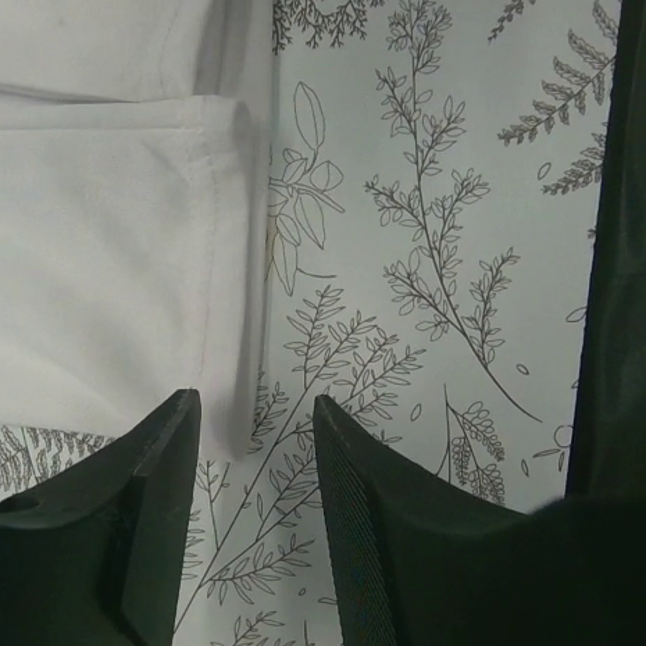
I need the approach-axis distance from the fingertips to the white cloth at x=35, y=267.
About 5.2 cm.
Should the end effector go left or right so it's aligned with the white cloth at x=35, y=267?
Left.
